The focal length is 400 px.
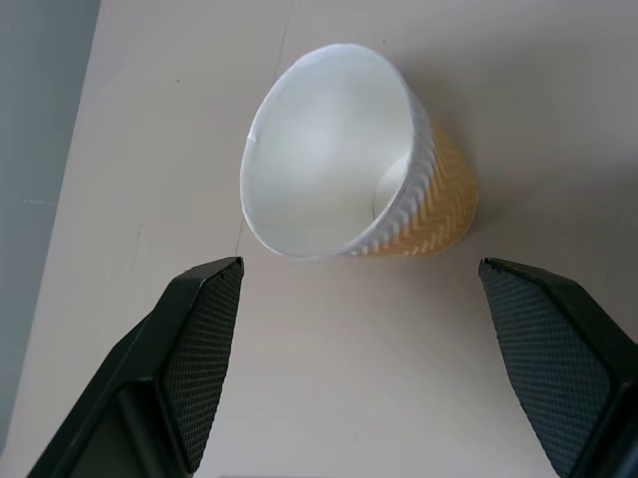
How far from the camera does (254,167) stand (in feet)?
0.523

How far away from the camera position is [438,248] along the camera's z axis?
17.7 centimetres

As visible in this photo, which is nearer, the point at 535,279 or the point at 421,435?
the point at 535,279

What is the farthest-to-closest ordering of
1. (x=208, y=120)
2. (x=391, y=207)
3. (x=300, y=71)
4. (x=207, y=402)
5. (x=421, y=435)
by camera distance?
(x=208, y=120) > (x=421, y=435) > (x=300, y=71) > (x=391, y=207) > (x=207, y=402)

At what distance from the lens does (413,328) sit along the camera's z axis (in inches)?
7.52

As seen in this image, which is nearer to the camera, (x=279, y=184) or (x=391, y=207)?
(x=391, y=207)

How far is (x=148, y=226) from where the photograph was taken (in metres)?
0.380

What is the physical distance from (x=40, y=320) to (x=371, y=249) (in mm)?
599

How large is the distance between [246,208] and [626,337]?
0.121m

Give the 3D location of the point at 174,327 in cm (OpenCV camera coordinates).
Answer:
(-2.4, 1.5, 6.5)

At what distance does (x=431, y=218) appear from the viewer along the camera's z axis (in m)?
0.143

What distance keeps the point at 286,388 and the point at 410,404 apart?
0.282ft

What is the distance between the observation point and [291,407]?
0.790 ft

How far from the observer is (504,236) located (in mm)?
173

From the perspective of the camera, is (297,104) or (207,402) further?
(297,104)

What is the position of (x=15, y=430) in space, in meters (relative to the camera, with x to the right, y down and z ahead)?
(-0.442, 0.278, 0.564)

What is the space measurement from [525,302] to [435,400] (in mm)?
114

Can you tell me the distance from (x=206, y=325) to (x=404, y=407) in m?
0.148

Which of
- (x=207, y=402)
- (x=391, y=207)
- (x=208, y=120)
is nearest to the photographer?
(x=207, y=402)

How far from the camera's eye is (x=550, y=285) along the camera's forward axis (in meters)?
0.076

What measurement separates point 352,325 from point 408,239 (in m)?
0.088

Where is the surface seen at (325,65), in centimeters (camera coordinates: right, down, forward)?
(0.2, -6.4, 14.2)

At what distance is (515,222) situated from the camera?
171mm
